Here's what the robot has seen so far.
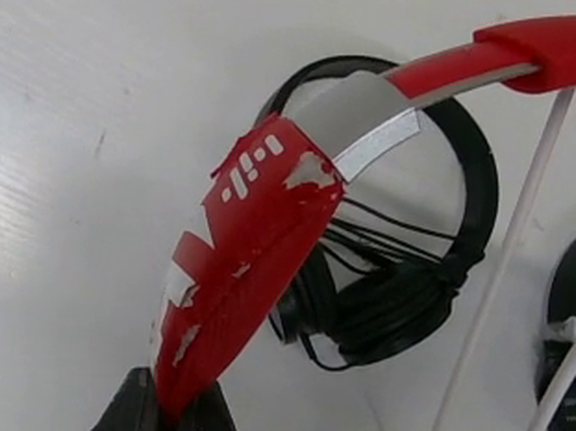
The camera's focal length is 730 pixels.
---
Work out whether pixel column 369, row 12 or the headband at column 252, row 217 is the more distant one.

Pixel column 369, row 12

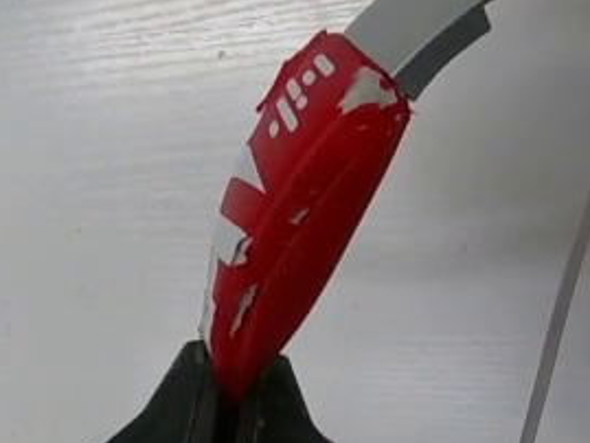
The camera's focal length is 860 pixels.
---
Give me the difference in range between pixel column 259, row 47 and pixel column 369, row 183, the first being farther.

7.6 inches

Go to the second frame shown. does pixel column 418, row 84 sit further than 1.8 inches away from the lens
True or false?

True

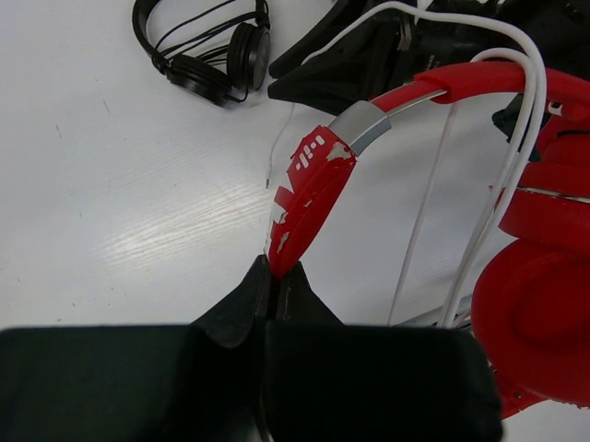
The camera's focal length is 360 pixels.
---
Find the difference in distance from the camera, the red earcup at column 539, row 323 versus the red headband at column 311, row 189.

2.2 inches

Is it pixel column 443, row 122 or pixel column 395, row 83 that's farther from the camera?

Pixel column 443, row 122

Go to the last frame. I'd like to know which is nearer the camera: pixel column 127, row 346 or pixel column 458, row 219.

Pixel column 127, row 346

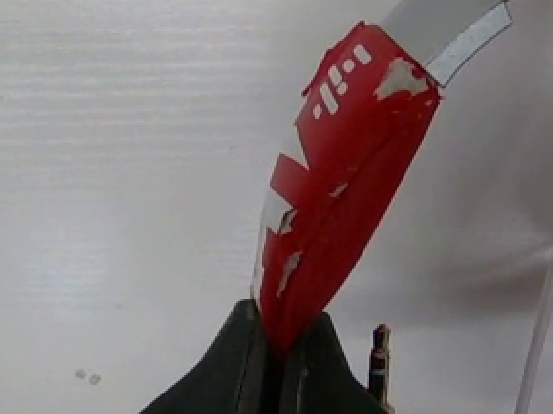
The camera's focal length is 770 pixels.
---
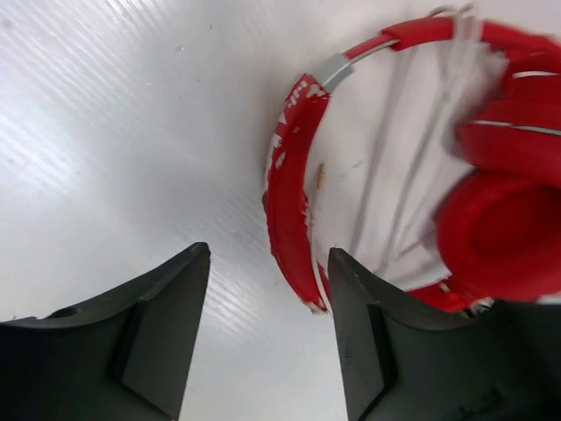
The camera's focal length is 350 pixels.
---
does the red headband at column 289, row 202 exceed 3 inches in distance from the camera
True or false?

True

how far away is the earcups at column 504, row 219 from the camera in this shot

7.7 inches

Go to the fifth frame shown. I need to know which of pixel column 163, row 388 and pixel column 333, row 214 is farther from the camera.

Pixel column 333, row 214

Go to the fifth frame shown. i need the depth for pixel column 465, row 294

8.6 inches

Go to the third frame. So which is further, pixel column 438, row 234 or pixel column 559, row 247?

Pixel column 438, row 234

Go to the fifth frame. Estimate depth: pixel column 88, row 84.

5.9 inches

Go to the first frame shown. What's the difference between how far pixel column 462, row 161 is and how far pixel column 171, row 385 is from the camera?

13.4 inches

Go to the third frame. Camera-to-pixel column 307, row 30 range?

17.0 inches

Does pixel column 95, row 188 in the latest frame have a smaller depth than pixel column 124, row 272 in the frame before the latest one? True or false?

True

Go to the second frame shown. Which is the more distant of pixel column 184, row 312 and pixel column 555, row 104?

Pixel column 184, row 312

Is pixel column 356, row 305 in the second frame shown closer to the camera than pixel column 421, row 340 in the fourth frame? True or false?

False

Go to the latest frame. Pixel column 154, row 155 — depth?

6.7 inches

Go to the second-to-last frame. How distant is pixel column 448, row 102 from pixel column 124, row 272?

4.7 inches

